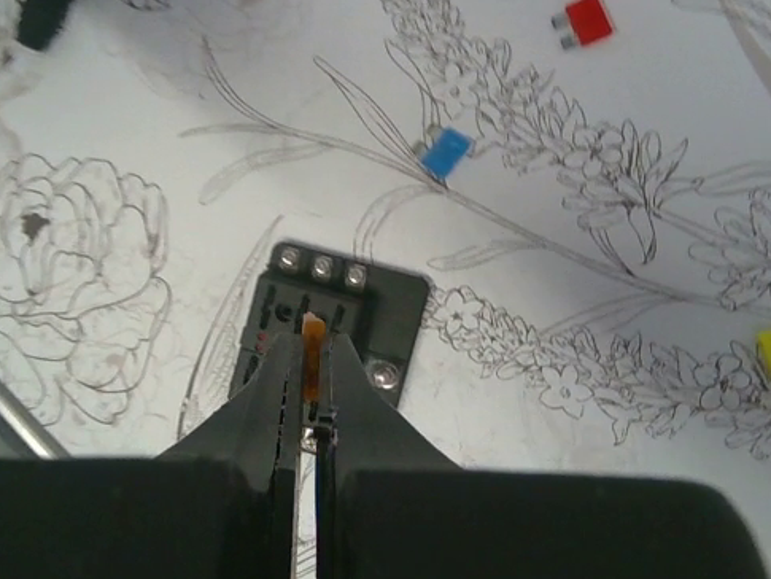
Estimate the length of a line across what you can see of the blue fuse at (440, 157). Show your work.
Real size: about 2.0 cm
Edges: (429, 172), (460, 134)
Apparent size = sqrt((460 - 429)^2 + (172 - 134)^2) = 49 px
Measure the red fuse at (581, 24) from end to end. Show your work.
Real size: about 1.9 cm
Edges: (572, 2), (590, 43)
Apparent size = sqrt((590 - 572)^2 + (43 - 2)^2) = 45 px
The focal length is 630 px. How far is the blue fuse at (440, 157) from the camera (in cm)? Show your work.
Distance = focal length * real size / apparent size = 630 * 2.0 / 49 = 25.7 cm
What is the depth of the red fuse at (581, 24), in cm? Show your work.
Distance = focal length * real size / apparent size = 630 * 1.9 / 45 = 26.6 cm
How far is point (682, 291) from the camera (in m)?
0.240
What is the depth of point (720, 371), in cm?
23.6
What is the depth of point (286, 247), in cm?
27.6
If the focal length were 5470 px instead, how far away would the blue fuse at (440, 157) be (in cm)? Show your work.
Distance = focal length * real size / apparent size = 5470 * 2.0 / 49 = 223.3 cm
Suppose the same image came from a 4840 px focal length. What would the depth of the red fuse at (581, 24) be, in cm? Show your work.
Distance = focal length * real size / apparent size = 4840 * 1.9 / 45 = 204.4 cm
